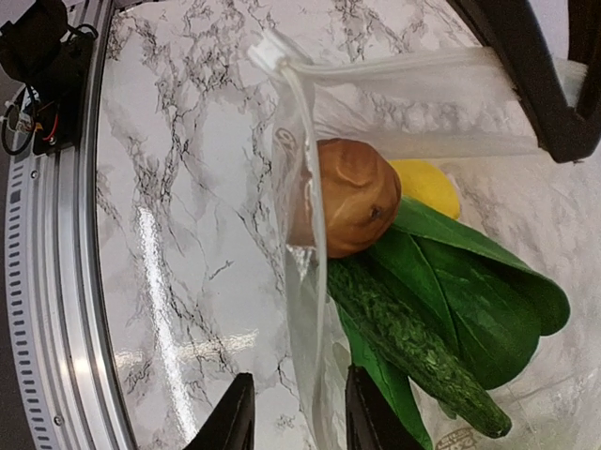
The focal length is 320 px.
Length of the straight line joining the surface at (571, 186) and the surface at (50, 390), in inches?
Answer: Roughly 27.1 in in a straight line.
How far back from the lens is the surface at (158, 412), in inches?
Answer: Maybe 9.6 in.
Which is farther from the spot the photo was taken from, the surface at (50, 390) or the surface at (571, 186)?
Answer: The surface at (571, 186), I'd say.
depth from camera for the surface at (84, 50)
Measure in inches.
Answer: Depth: 13.5 in.
